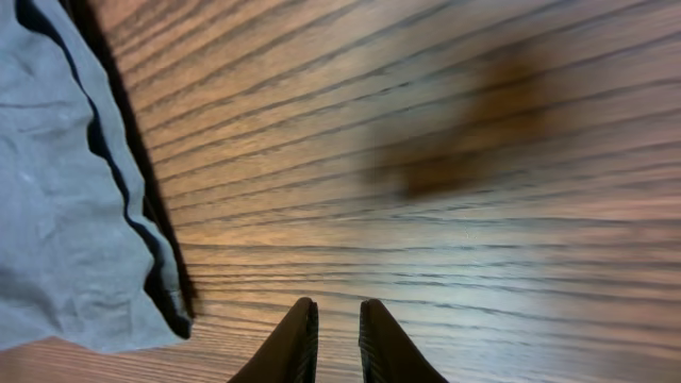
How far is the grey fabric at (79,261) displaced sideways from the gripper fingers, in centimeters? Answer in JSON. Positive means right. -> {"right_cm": -14.6}
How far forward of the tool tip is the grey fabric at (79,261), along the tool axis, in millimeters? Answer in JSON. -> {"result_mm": 86}
